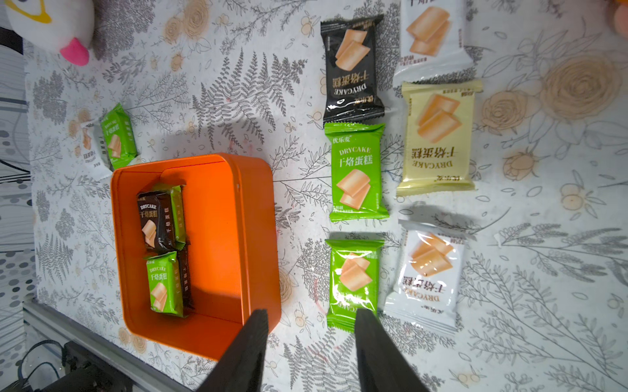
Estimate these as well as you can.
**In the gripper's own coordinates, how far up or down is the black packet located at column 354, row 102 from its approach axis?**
Up 7.1 centimetres.

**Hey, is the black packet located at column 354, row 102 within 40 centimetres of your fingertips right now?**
Yep.

